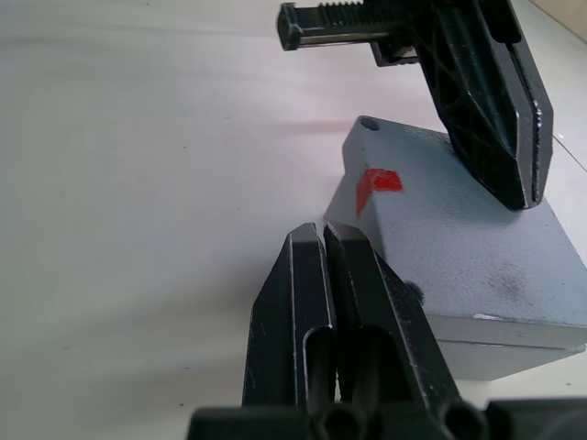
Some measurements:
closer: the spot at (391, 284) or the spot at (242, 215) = The spot at (391, 284)
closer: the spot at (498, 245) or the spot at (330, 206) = The spot at (498, 245)
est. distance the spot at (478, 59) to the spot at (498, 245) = 59 mm
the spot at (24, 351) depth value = 106 mm
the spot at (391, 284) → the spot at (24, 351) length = 109 mm
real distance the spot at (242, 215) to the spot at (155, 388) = 73 mm
